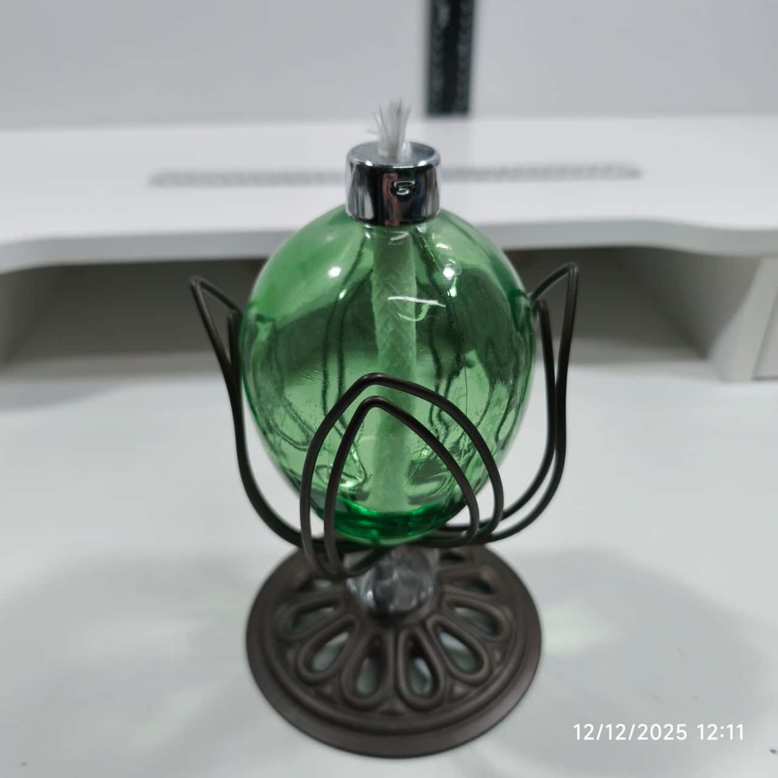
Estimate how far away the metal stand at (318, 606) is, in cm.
22.6
